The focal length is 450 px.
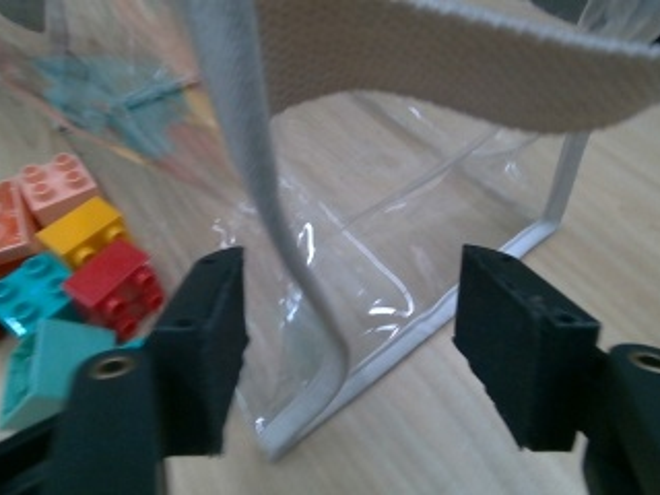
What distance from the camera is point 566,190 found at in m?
0.251

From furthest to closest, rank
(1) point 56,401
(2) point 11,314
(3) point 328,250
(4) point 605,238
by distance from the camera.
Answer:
(4) point 605,238
(3) point 328,250
(2) point 11,314
(1) point 56,401

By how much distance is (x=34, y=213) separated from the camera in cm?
22.5

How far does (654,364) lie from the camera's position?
6.7 cm

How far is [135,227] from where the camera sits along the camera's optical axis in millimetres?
237

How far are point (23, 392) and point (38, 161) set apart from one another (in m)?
0.160

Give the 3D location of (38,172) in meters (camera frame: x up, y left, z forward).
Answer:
(0.038, 0.149, 0.223)

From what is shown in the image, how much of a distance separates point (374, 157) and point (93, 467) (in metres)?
0.262

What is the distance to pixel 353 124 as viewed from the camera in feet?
1.022

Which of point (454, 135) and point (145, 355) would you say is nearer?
point (145, 355)

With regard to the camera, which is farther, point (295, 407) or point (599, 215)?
point (599, 215)

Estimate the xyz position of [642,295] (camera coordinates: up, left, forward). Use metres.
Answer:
(-0.025, -0.163, 0.238)

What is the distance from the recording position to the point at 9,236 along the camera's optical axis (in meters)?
0.202

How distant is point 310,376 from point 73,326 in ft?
0.321

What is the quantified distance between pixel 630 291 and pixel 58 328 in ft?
0.887

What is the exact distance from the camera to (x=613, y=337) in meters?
0.219

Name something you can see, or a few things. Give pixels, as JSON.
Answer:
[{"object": "trim strip", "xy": [277, 207]}]

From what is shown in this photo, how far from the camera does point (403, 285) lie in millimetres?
229
